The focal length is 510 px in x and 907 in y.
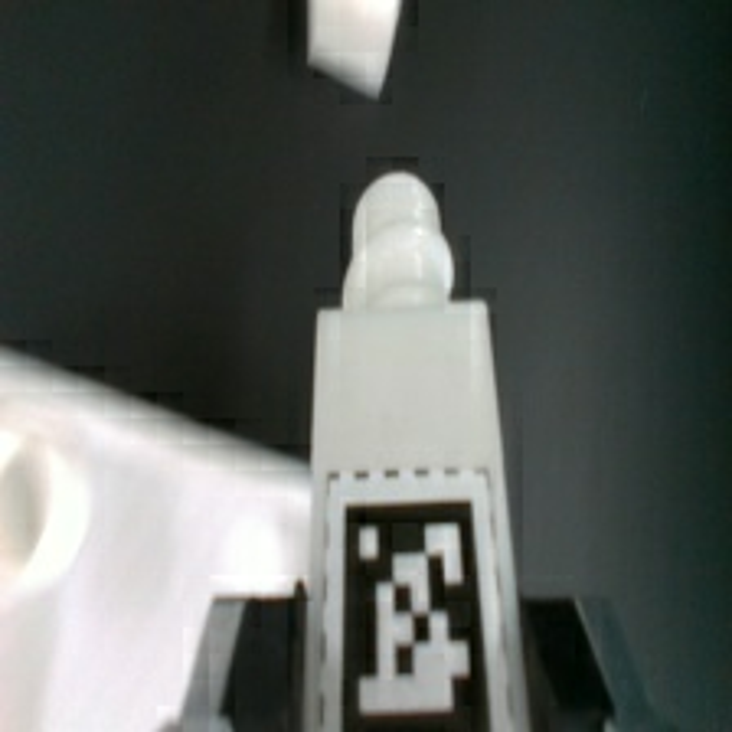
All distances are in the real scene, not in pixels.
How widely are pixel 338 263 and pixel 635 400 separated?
0.434 feet

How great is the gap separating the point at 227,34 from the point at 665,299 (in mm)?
198

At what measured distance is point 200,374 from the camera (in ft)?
0.65

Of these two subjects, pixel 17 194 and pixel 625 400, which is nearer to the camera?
pixel 17 194

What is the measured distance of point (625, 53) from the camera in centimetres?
23.6

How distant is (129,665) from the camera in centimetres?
18.8

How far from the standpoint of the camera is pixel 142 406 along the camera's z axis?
0.639ft

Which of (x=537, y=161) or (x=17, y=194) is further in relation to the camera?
(x=537, y=161)

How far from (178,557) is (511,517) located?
131 millimetres

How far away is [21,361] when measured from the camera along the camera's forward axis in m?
0.19

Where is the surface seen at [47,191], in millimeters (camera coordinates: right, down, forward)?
(-122, -36, 195)

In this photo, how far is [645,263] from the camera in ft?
0.75

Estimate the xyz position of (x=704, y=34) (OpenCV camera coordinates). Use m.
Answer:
(0.157, -0.087, 0.243)

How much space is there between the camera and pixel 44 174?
0.641 feet

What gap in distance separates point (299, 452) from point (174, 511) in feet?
0.15

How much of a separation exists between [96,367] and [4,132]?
0.06 meters

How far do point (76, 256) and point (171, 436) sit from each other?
0.05 meters

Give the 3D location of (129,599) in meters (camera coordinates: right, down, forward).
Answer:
(-0.088, 0.049, 0.189)

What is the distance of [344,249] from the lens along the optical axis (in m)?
0.21

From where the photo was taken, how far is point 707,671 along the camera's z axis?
0.718 feet

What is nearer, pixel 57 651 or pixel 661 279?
pixel 57 651
